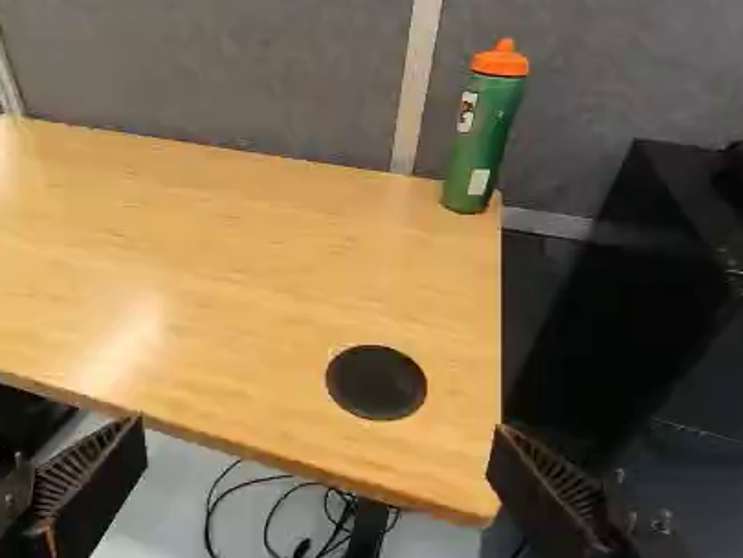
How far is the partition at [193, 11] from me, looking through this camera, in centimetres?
Roughly 73.3 centimetres.
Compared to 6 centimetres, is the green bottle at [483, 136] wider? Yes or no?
Yes
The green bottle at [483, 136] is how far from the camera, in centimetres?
Depth: 59.3 centimetres.
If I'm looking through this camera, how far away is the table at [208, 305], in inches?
Depth: 19.5 inches.
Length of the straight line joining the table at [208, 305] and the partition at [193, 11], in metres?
Just about 0.572 metres.
